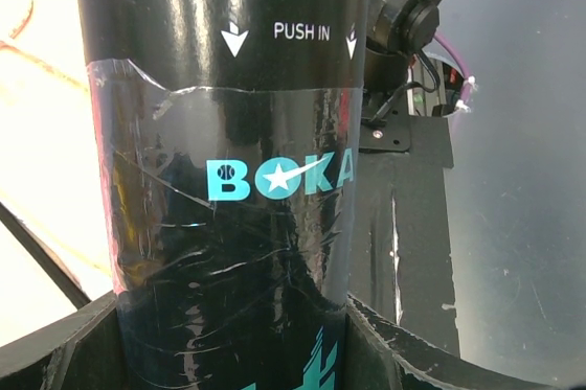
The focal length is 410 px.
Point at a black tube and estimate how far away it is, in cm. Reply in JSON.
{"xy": [226, 73], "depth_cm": 7.1}
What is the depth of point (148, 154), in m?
0.078
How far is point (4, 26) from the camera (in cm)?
52.4
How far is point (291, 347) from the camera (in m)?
0.090
